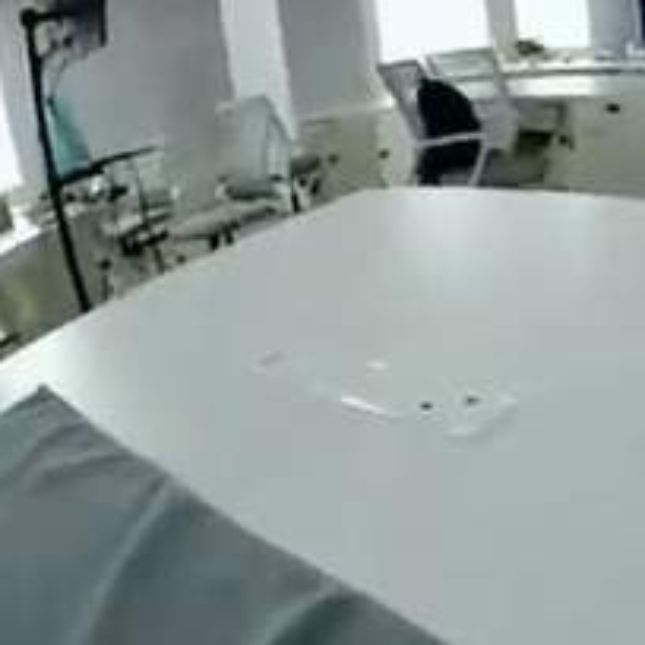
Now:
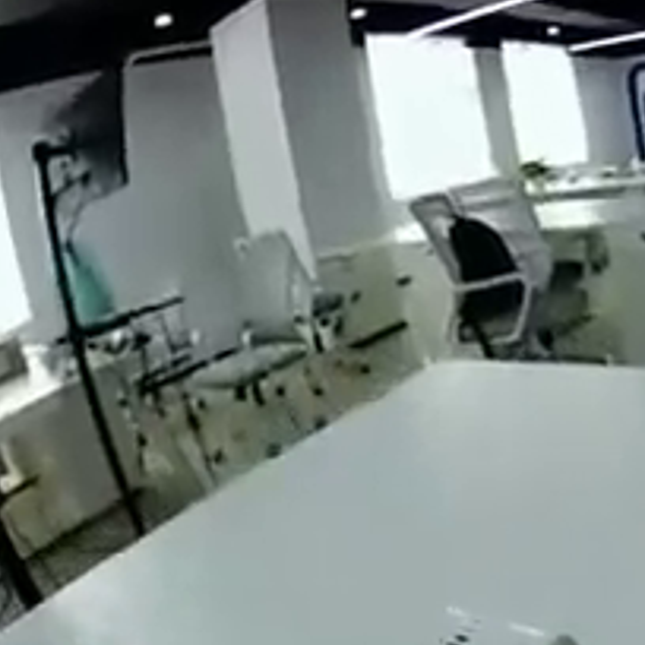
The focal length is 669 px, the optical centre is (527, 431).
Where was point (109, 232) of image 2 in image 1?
[94, 96]
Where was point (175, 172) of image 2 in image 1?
[166, 43]
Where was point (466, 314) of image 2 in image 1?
[426, 170]
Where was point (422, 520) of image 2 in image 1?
[287, 289]
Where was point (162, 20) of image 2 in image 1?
out of view
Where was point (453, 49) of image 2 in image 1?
out of view
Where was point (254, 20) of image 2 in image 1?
out of view
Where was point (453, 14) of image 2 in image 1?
out of view
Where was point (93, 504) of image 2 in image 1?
hidden
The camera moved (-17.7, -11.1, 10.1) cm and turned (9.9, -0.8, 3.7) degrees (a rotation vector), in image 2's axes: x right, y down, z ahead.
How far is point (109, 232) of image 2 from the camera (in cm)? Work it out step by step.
In image 1: (94, 96)
Lens distortion: too large to triangulate
Depth by eye ≈ 380.9 cm
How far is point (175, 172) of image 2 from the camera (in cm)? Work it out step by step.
In image 1: (166, 43)
Lens distortion: too large to triangulate
Depth by eye ≈ 413.9 cm
